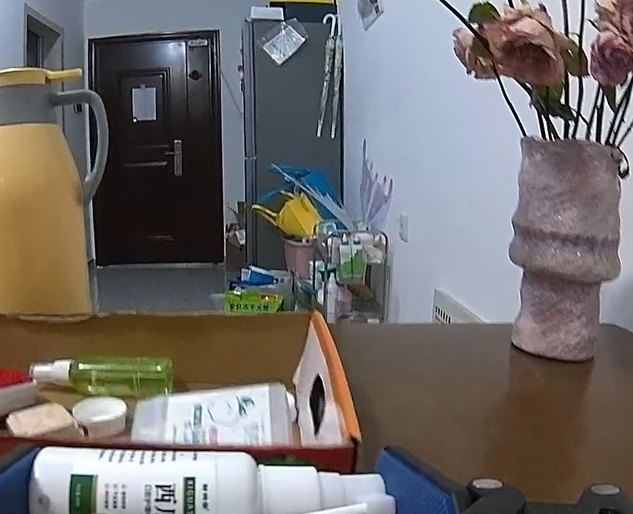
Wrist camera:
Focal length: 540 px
how far is the spot at (312, 192) from the spray bottle @ (152, 501) in real life
I need it in feet.
=> around 7.7 feet
Can you tell how far the spray bottle @ (152, 501) is from the camera? I need it in feet.
=> around 0.4 feet
Need depth of the spot at (50, 465) from the camera. I need it in feet.
=> around 0.4 feet
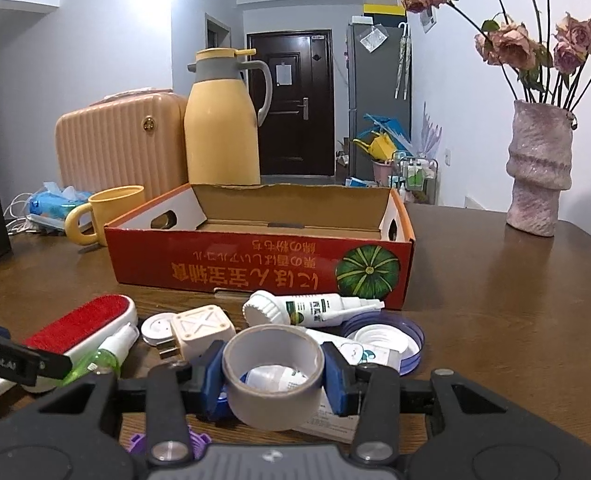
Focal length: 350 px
how far is the white plug @ (202, 326) from the red box @ (259, 269) in real life
I need it in feet.
=> around 0.3 feet
Can you tell how far the spot at (179, 265) is from the camera? I need it in feet.
=> around 1.1 feet
Need depth of the spot at (362, 376) from the camera. I need it in feet.
=> around 0.3 feet
